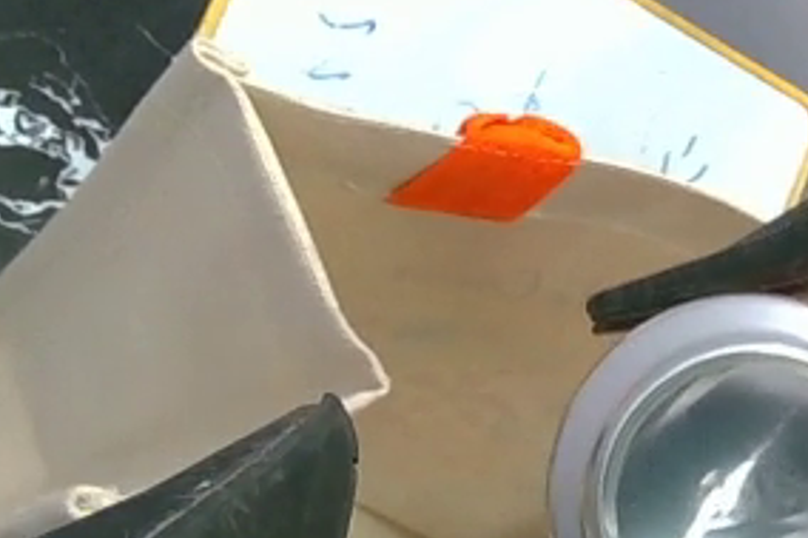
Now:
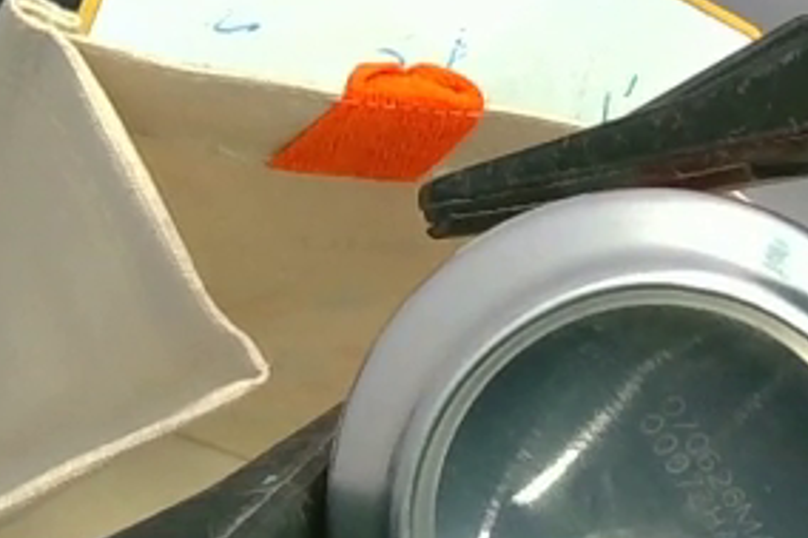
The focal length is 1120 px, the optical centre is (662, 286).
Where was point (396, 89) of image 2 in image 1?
[507, 138]
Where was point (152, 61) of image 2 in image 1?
[304, 103]
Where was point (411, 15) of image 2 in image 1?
[489, 70]
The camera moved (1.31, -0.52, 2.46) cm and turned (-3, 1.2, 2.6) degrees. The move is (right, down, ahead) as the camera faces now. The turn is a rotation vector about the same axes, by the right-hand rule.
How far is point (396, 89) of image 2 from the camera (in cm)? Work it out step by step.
Match in image 1: (507, 138)
Lens distortion: small
Without the rotation = (507, 138) rotated by (3, -1.2, -2.6) degrees = (474, 85)
Shift in x = 474 − 396 = 78 px
Pixels from centre = 474 − 662 = -188 px
Depth = (focal length × move right − pixels from centre × move ahead) / shift = (1120 × 1.31 − (-188) × 2.46) / 78 = (1467.2 − (-462.48)) / 78 = 1929.68 / 78 = 24.7 cm
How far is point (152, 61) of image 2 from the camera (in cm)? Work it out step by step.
Match in image 1: (304, 103)
Lens distortion: small
Without the rotation = (304, 103) rotated by (3, -1.2, -2.6) degrees = (265, 58)
Shift in x = 265 − 152 = 113 px
Pixels from centre = 265 − 662 = -397 px
Depth = (focal length × move right − pixels from centre × move ahead) / shift = (1120 × 1.31 − (-397) × 2.46) / 113 = (1467.2 − (-976.62)) / 113 = 2443.82 / 113 = 21.6 cm
